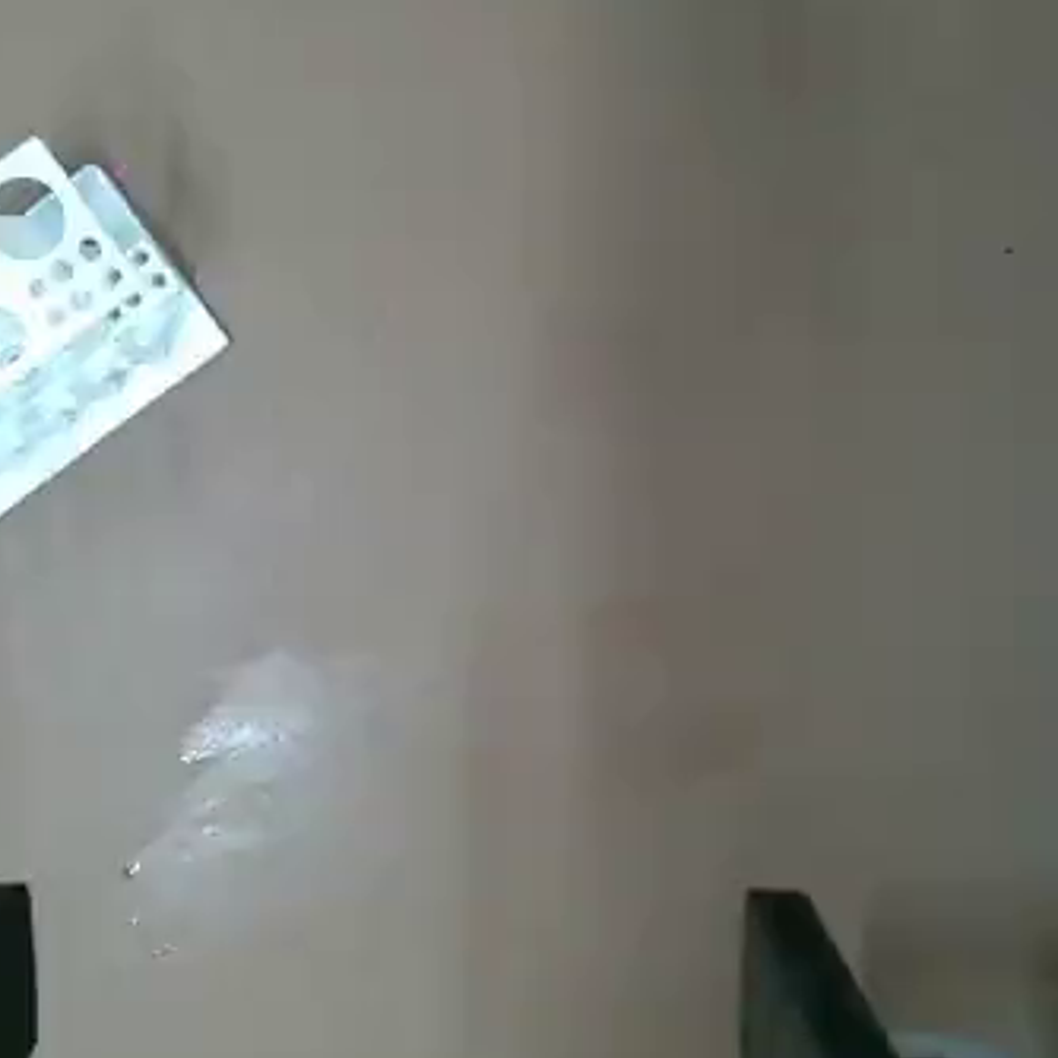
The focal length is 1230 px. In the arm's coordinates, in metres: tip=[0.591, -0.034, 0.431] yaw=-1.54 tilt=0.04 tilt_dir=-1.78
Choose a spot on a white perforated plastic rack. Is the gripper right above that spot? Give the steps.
White perforated plastic rack: at (23, 321)
Spot straight below the gripper: (427, 496)
Gap right in the picture ≈ -0.153 m
Gap up in the picture ≈ 0.081 m
Picture right, in the arm's axes = (cos(yaw), sin(yaw)) = (cos(-1.54), sin(-1.54)) = (0.031, -1.000)
Picture up, in the arm's axes = (-sin(yaw), cos(yaw)) = (1.000, 0.031)
Move = gap right · picture right + gap up · picture up = -0.153 · (0.031, -1.000) + 0.081 · (1.000, 0.031) = (0.076, 0.156) m
Goal = tip + move = (0.591, -0.034) + (0.076, 0.156) = (0.667, 0.122) m
Length of the move = √(0.076² + 0.156²) = 0.174 m
Lined up (within 0.02 m)? 0.174 ≥ 0.02, so no
